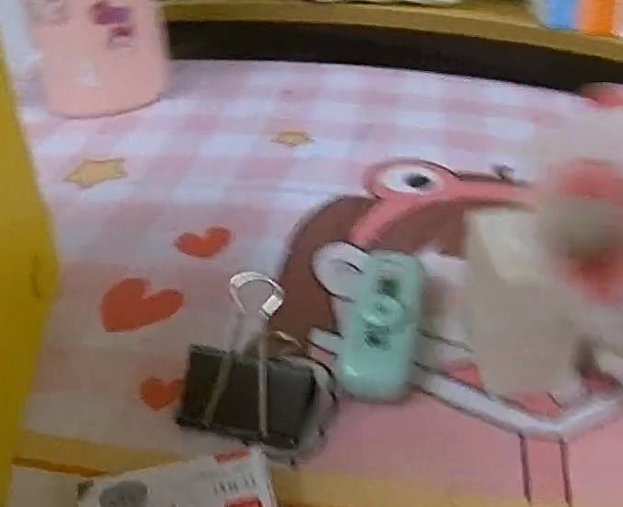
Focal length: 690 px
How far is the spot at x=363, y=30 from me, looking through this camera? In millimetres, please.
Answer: 512 millimetres.
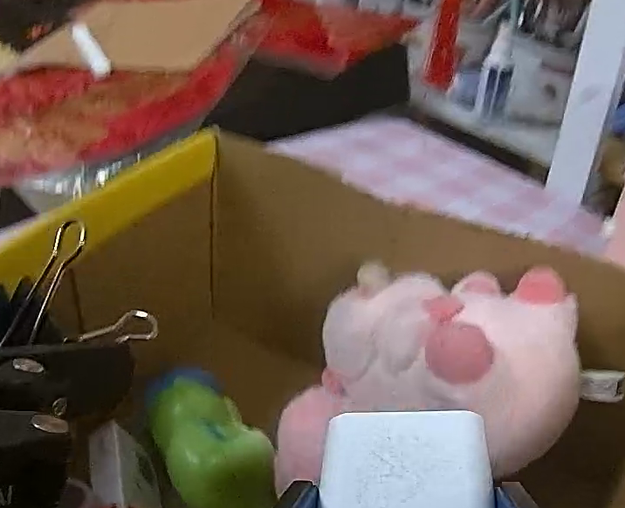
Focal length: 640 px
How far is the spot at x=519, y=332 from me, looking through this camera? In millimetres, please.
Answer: 216 millimetres.
